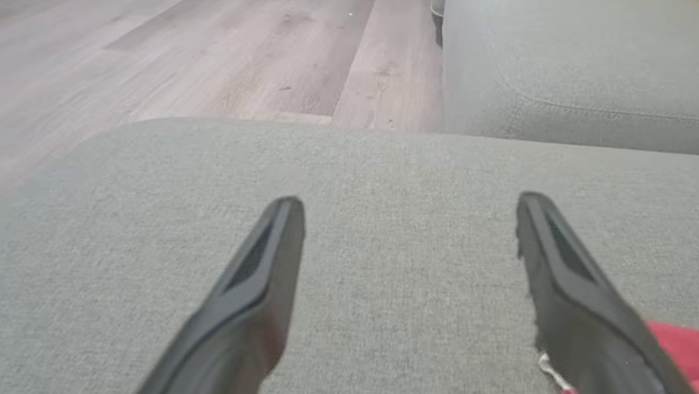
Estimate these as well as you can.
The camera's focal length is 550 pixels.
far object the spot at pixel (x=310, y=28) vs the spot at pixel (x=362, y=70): the spot at pixel (x=310, y=28)
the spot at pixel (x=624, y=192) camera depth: 37.2 centimetres
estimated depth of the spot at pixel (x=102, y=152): 43.4 centimetres
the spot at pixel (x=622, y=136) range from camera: 61.7 centimetres
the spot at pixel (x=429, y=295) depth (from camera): 28.1 centimetres
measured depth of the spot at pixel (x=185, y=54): 164.0 centimetres
